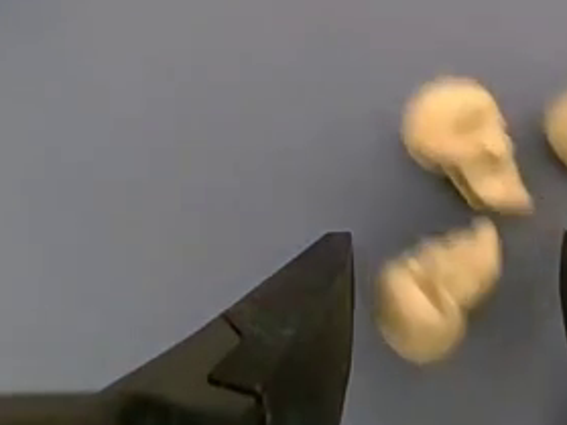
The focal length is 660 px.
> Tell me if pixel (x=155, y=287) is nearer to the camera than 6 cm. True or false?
false
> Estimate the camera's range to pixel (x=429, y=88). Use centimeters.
That's 11.1 cm.
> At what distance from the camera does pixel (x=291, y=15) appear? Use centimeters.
Roughly 11.4 cm from the viewpoint.
